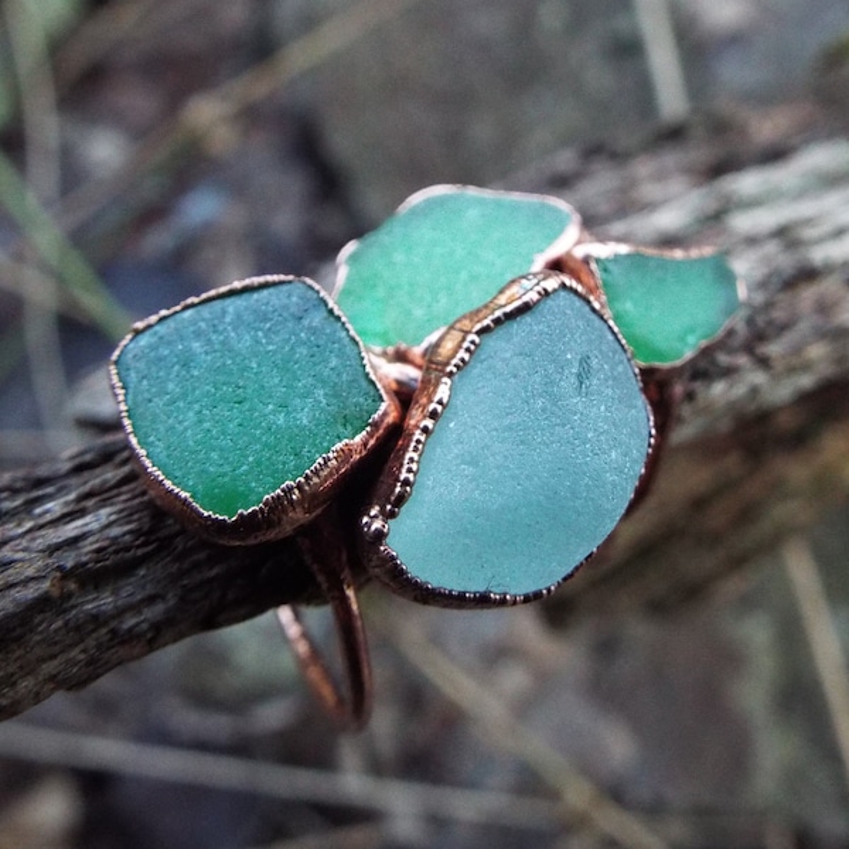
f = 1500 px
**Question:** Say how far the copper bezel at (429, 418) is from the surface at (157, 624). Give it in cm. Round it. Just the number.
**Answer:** 2

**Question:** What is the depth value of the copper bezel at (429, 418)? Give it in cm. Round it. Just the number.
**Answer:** 9

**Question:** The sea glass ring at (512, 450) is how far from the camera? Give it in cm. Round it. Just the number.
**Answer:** 10

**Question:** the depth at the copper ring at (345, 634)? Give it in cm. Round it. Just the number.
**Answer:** 10

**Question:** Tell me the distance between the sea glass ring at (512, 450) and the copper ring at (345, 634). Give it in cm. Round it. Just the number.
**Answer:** 2

